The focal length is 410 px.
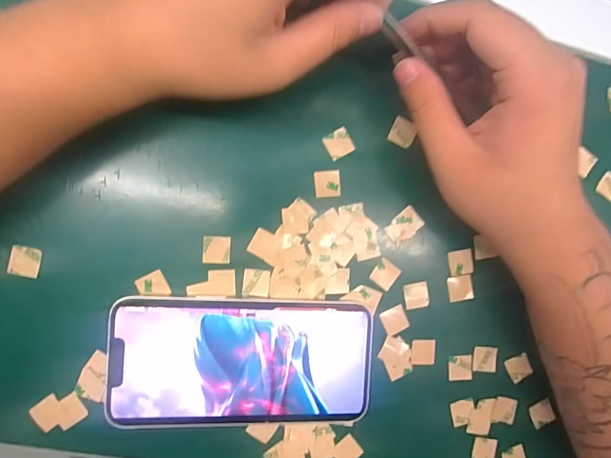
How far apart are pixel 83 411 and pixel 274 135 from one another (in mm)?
207

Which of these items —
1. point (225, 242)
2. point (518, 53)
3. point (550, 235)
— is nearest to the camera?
point (518, 53)

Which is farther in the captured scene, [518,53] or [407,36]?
[407,36]

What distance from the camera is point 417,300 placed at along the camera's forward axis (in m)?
0.25

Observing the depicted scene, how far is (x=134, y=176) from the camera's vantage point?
0.24 m

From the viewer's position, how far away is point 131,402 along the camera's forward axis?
0.712ft

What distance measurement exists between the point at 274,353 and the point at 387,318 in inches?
2.82

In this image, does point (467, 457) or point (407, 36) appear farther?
point (467, 457)

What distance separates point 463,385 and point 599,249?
11.2 centimetres

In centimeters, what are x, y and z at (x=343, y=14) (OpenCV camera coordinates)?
(1.7, -9.6, 18.3)

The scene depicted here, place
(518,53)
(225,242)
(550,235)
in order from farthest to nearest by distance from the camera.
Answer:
(225,242)
(550,235)
(518,53)

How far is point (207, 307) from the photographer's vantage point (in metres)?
0.22

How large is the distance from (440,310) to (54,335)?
227 millimetres

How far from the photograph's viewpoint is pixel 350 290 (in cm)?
24.3

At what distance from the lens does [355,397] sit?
0.24 metres

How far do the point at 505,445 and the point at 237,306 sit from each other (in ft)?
0.64

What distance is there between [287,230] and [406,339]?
0.326 ft

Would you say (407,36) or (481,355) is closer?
(407,36)

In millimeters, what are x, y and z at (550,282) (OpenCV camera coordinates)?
(126, 28, 209)

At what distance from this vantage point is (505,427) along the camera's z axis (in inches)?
10.28

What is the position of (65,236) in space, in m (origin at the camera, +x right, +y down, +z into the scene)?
(-0.131, 0.004, 0.221)

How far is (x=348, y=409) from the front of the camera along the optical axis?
0.24 metres

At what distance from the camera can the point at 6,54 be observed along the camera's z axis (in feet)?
0.52
